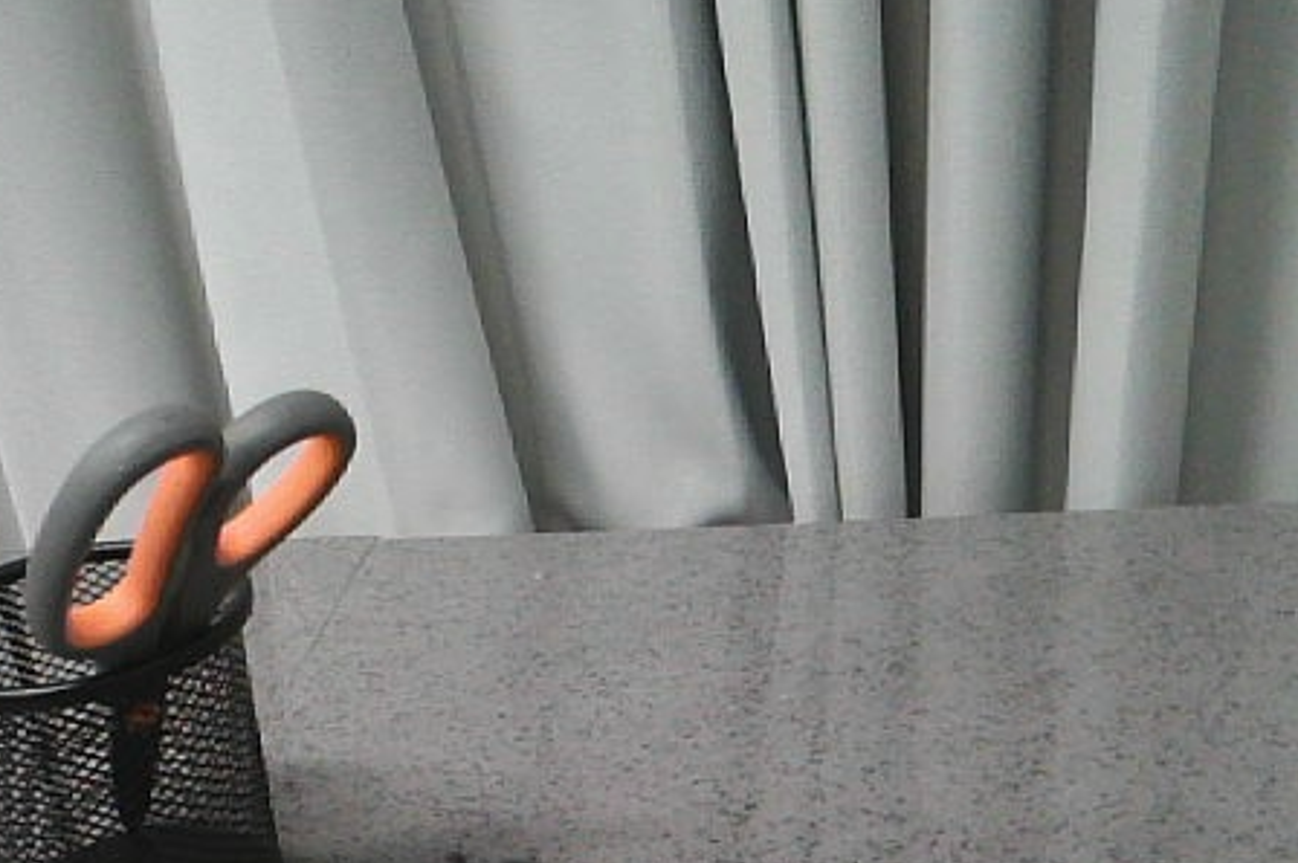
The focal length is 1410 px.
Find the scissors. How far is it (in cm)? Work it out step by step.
Location: (198, 545)
Edges: (48, 647), (278, 394)
Apparent size = √((278 − 48)² + (647 − 394)²) = 342 px
Physical size ≈ 7.4 cm
Depth = focal length × physical size ÷ apparent size = 1410 × 7.4 ÷ 342 = 30.5 cm
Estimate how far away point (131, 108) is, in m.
0.621
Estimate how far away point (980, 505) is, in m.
0.595
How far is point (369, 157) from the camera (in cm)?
57.9
